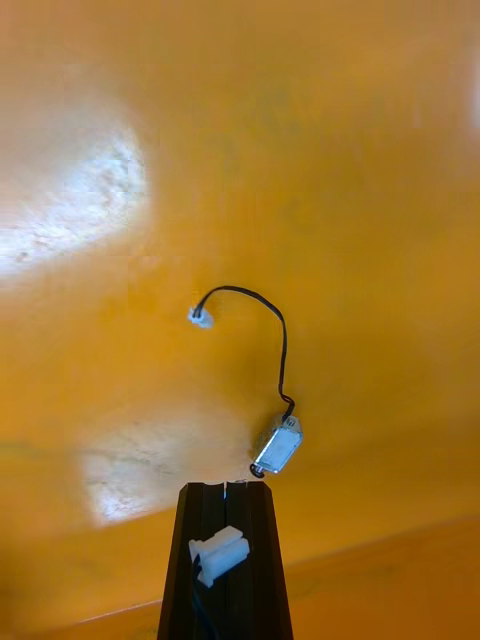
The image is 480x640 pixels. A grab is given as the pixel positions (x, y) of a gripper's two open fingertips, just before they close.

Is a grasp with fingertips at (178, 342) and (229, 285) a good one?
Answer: No

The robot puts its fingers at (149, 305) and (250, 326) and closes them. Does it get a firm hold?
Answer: Yes

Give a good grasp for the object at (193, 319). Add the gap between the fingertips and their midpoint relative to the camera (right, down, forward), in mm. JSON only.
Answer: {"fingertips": [[152, 305], [251, 309]], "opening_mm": 35, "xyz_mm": [-10, -1, 140]}

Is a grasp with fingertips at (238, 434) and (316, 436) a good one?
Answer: Yes

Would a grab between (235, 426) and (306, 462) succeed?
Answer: Yes

